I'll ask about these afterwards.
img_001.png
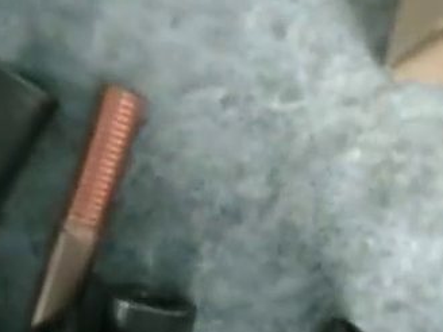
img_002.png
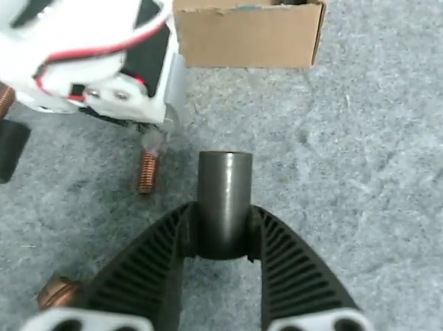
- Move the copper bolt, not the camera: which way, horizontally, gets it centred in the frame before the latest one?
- right
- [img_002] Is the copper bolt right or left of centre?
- left
